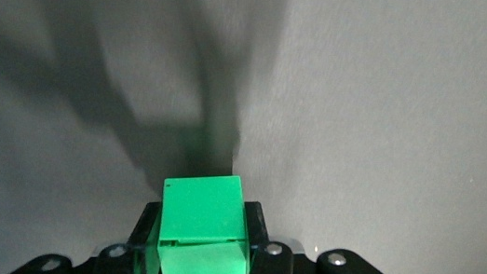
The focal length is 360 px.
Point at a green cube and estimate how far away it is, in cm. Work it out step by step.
Pixel: (201, 228)
Edge pixels: (159, 235), (247, 231)
Size in pixels = sqrt((247 - 159)^2 + (235 - 231)^2) = 88 px
Actual size ≈ 3.4 cm
Depth = focal length * actual size / size in pixels = 360 * 3.4 / 88 = 13.9 cm
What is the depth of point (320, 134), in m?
0.173
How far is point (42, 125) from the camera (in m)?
0.157
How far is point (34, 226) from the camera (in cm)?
19.3
